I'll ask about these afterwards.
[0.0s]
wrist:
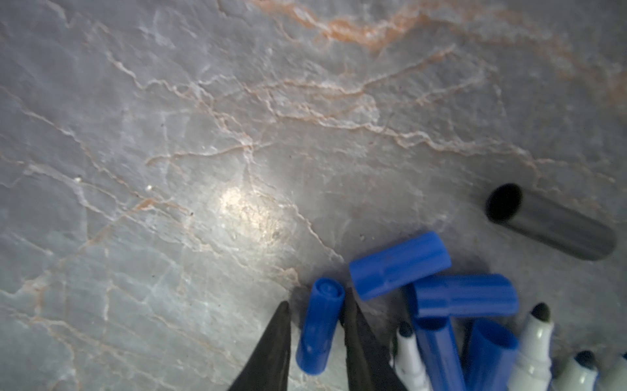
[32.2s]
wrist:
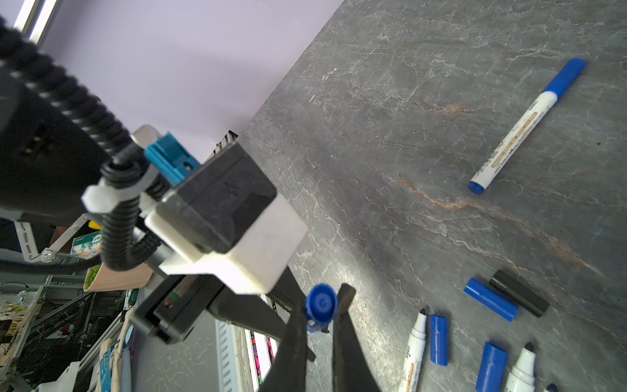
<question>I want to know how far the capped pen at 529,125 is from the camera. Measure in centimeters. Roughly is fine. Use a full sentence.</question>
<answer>The image puts the capped pen at 529,125 at a depth of 20 centimeters.</answer>
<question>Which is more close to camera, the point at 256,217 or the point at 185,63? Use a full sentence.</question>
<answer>In the comparison between the point at 256,217 and the point at 185,63, the closer to the camera is the point at 256,217.</answer>
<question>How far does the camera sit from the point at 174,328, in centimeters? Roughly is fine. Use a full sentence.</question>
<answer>The point at 174,328 lies at roughly 12 centimeters from the camera.</answer>
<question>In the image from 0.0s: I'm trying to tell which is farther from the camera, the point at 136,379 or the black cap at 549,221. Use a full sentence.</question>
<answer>Of the point at 136,379 and the black cap at 549,221, the more remote from the camera is the point at 136,379.</answer>
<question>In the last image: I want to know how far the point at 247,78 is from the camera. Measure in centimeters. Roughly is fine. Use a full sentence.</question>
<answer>The estimated depth of the point at 247,78 from the camera is 57 centimeters.</answer>
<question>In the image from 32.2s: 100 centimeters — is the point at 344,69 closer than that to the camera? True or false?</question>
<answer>true</answer>
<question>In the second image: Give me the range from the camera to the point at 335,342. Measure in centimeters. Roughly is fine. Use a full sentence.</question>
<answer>The camera's distance to the point at 335,342 comes out to 7 centimeters.</answer>
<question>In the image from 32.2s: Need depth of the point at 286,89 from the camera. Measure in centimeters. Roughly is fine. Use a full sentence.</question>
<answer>By my estimate, the point at 286,89 is 54 centimeters from the camera.</answer>
